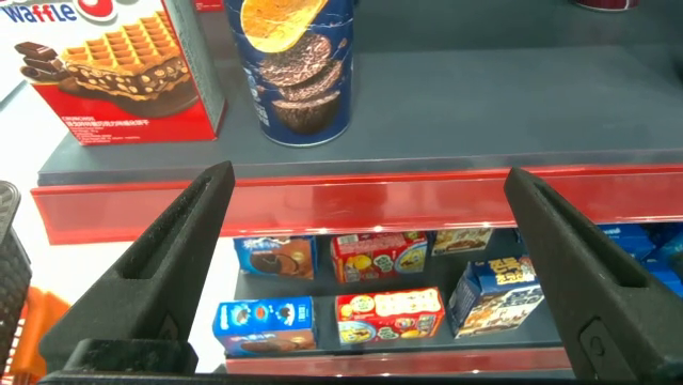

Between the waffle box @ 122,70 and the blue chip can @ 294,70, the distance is 9.8 cm.
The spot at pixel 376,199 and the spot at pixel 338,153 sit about 4.1 cm from each other.
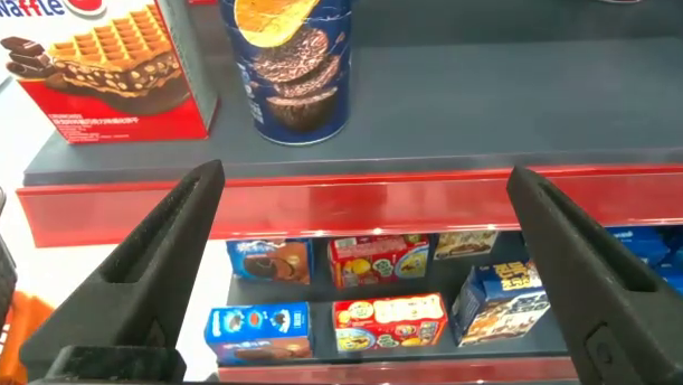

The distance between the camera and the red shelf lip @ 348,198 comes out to 22.0 cm.
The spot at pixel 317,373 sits 51.5 cm from the camera.
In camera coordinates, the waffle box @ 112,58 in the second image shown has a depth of 19.6 cm.
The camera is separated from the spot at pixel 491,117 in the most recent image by 25.4 cm.
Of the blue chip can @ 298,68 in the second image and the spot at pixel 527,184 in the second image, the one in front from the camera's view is the spot at pixel 527,184 in the second image.
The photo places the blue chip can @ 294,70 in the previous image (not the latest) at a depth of 19.7 cm.
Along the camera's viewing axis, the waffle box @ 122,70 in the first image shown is 19.8 cm out.
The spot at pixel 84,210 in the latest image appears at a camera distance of 21.5 cm.
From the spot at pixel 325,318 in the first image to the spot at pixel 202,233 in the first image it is 48.6 cm.
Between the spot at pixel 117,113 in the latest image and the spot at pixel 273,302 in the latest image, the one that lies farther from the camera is the spot at pixel 273,302 in the latest image.
